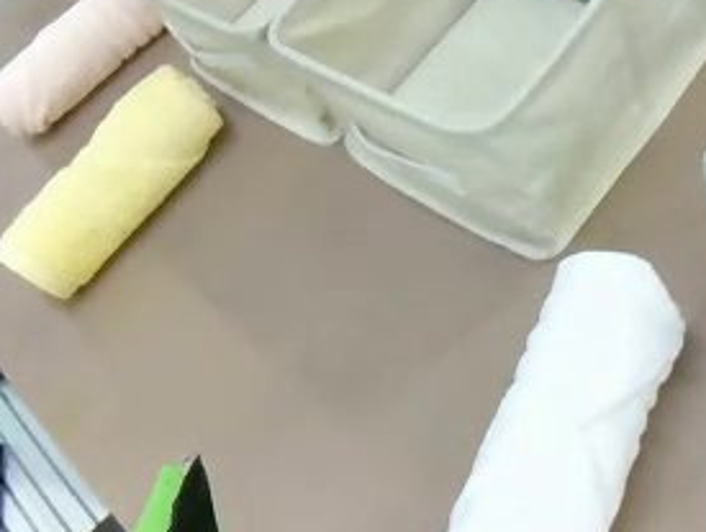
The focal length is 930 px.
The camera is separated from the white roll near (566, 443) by 18.9 in.
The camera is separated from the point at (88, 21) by 35.0 in.
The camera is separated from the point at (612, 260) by 20.1 in.
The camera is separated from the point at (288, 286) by 27.9 in.
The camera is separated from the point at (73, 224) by 29.8 in.
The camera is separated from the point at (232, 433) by 26.3 in.
